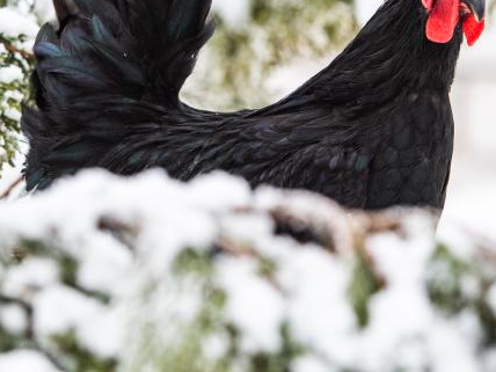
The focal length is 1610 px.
Prompt: Estimate how far from the lens the black chicken at 271,144 is.
Response: Roughly 1.24 meters.

